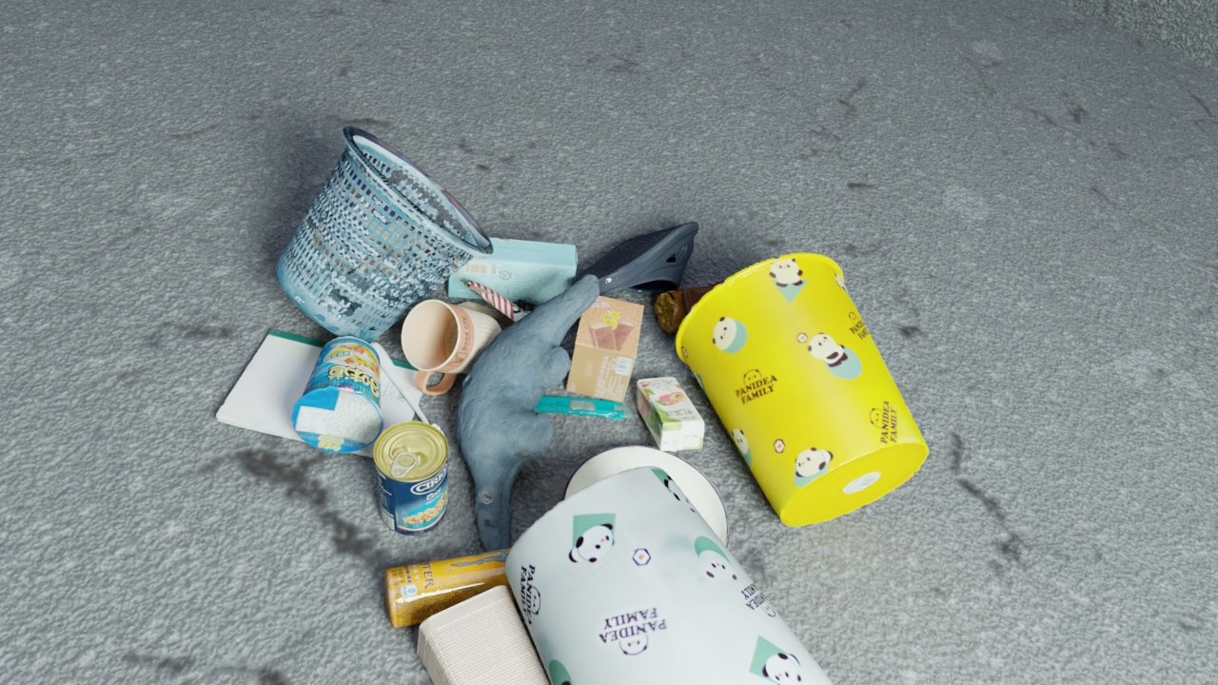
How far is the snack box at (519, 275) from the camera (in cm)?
119.8
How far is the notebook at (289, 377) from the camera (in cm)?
104.7
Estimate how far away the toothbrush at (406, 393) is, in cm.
105.4
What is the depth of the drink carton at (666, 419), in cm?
106.7
